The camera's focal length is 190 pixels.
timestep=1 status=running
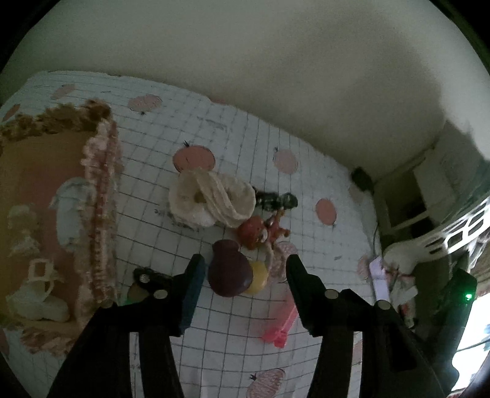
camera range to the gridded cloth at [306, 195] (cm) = 37
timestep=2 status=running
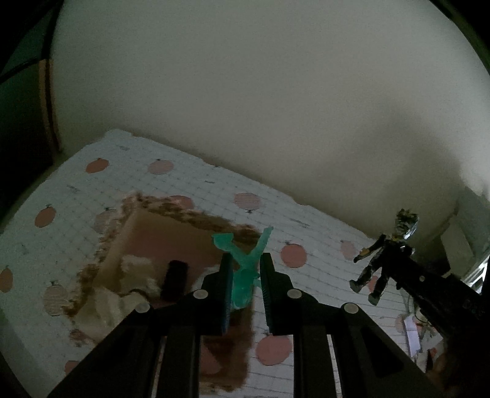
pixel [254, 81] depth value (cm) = 38
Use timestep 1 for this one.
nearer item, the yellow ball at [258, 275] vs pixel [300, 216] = yellow ball at [258, 275]
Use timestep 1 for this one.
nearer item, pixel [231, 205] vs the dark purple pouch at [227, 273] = dark purple pouch at [227, 273]
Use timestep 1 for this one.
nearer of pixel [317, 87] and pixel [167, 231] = pixel [167, 231]
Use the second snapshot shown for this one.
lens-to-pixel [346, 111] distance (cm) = 36
